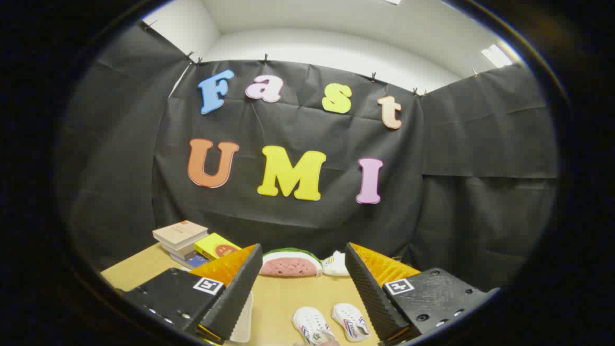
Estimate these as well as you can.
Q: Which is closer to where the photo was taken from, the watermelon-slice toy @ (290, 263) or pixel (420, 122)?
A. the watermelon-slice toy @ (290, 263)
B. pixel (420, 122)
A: A. the watermelon-slice toy @ (290, 263)
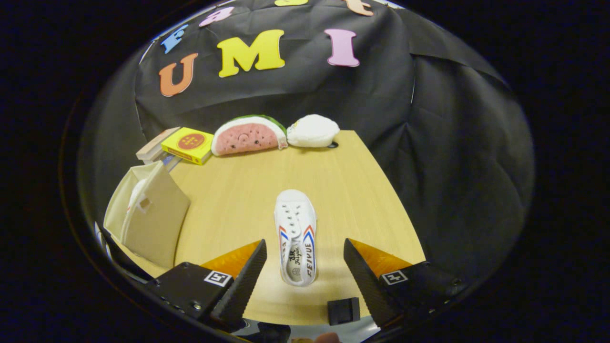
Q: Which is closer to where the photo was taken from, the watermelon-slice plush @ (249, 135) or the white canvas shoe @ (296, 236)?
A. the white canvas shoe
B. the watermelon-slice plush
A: A. the white canvas shoe
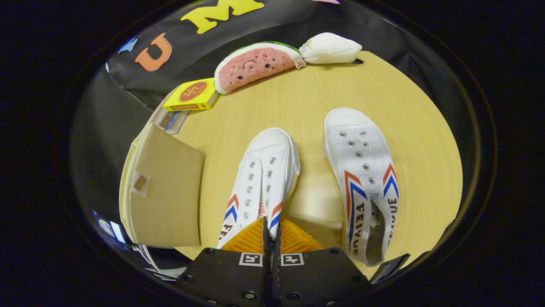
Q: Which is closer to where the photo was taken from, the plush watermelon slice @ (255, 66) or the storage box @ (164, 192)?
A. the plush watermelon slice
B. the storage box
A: B. the storage box
